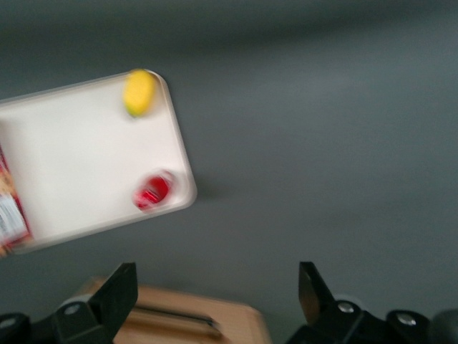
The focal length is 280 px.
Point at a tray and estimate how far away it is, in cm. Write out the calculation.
Pixel: (85, 172)
Opposite edges: (67, 86), (100, 231)
Apparent span = sqrt((100 - 67)^2 + (231 - 86)^2) = 149 px
Actual span ≈ 28.6 cm
Distance from the camera = focal length * actual span / apparent span = 280 * 28.6 / 149 = 53.7 cm
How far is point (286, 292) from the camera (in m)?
0.609
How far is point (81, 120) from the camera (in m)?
0.526
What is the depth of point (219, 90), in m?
0.541
